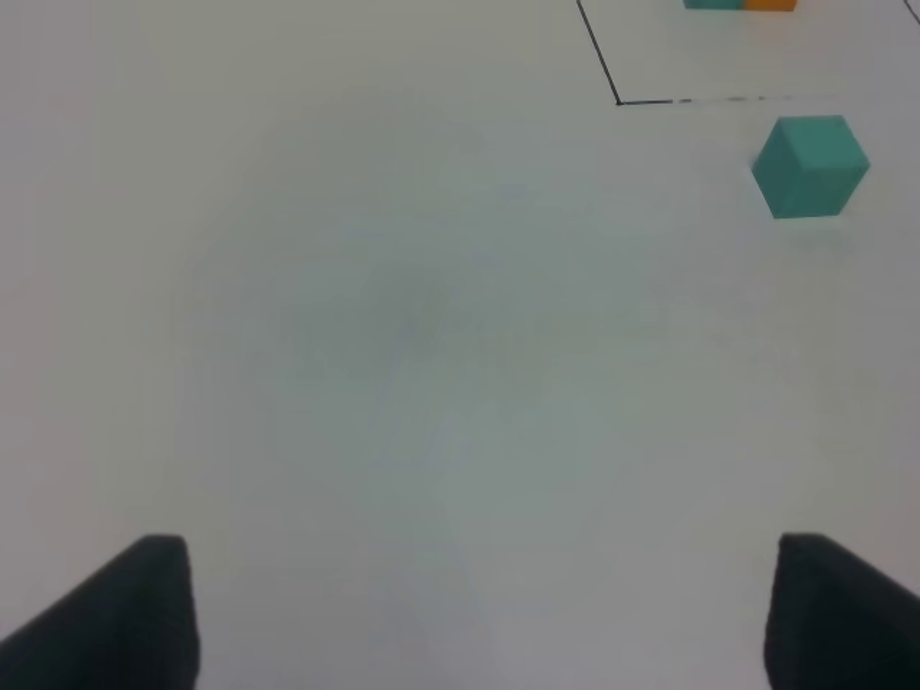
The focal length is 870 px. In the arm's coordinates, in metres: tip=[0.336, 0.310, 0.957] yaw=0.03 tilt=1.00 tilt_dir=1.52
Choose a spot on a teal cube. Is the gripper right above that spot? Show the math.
Teal cube: at (812, 164)
Spot straight below the gripper: below the picture
Gap right in the picture: about 0.209 m
Gap up in the picture: about 0.298 m
Picture right, in the arm's axes = (cos(yaw), sin(yaw)) = (cos(0.03), sin(0.03)) = (1.000, 0.030)
Picture up, in the arm's axes = (-sin(yaw), cos(yaw)) = (-0.030, 1.000)
Move = gap right * picture right + gap up * picture up = 0.209 * (1.000, 0.030) + 0.298 * (-0.030, 1.000) = (0.200, 0.304) m
Goal = tip + move = (0.336, 0.310) + (0.200, 0.304) = (0.536, 0.614) m
Distance to move = sqrt(0.200^2 + 0.304^2) = 0.364 m
Lined up (within 0.02 m)? 0.364 >= 0.02, so no
